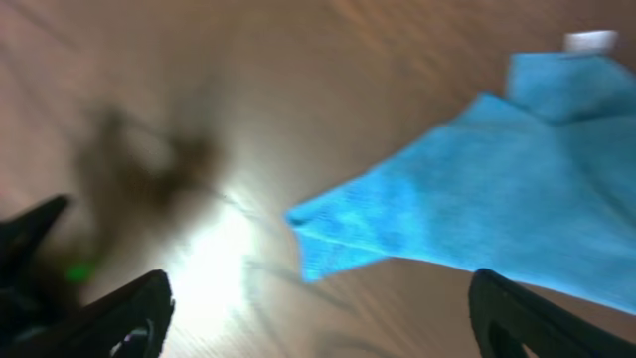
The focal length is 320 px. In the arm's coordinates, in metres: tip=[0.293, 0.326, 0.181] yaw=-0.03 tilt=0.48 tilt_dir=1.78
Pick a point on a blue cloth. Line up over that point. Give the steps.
Blue cloth: pixel (502, 197)
Where the gripper would land: (343, 225)
Offset right in the image ≈ 0.131 m
Offset up in the image ≈ 0.026 m
Image right, in the arm's axes = (cos(yaw), sin(yaw)) = (cos(-0.03), sin(-0.03)) = (1.000, -0.030)
Image up, in the arm's axes = (-sin(yaw), cos(yaw)) = (0.030, 1.000)
Move = offset right × image right + offset up × image up = 0.131 × (1.000, -0.030) + 0.026 × (0.030, 1.000) = (0.132, 0.022) m
New position = tip + move = (0.293, 0.326) + (0.132, 0.022) = (0.425, 0.348) m
Length of the move = √(0.132² + 0.022²) = 0.134 m
Lined up already (within 0.02 m)? 0.134 ≥ 0.02, so no
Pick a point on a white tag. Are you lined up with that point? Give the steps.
White tag: pixel (588, 43)
Where the gripper would land: (343, 225)
Offset right in the image ≈ 0.196 m
Offset up in the image ≈ 0.149 m
Image right, in the arm's axes = (cos(yaw), sin(yaw)) = (cos(-0.03), sin(-0.03)) = (1.000, -0.030)
Image up, in the arm's axes = (-sin(yaw), cos(yaw)) = (0.030, 1.000)
Move = offset right × image right + offset up × image up = 0.196 × (1.000, -0.030) + 0.149 × (0.030, 1.000) = (0.200, 0.143) m
New position = tip + move = (0.293, 0.326) + (0.200, 0.143) = (0.493, 0.469) m
Length of the move = √(0.200² + 0.143²) = 0.246 m
Lined up (within 0.02 m)? 0.246 ≥ 0.02, so no
